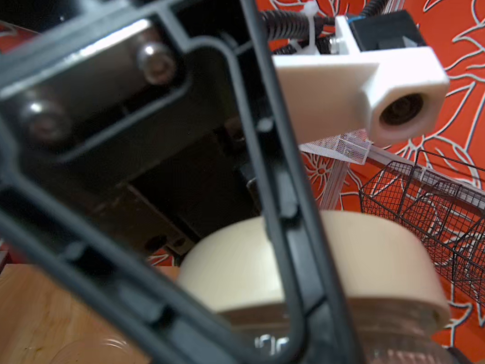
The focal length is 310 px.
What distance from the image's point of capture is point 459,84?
0.575 metres

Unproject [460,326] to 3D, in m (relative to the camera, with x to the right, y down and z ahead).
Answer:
(0.420, 0.262, 0.510)

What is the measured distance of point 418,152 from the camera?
65.0 centimetres

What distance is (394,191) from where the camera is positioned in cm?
71.0

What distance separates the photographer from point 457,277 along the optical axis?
52.8 cm

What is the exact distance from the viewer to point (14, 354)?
512 millimetres

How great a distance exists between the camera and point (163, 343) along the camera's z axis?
2.50 inches

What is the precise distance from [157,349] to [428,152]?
0.684 metres

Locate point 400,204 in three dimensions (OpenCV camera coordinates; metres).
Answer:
(0.375, 0.049, 0.666)

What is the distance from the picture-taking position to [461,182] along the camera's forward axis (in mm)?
518

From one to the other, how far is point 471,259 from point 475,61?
1.230 ft

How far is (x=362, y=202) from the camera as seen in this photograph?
80.2 centimetres

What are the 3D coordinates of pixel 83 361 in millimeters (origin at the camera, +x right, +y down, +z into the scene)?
(-171, 188, 385)

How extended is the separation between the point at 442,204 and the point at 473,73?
25.9 cm

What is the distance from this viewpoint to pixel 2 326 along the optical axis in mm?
558
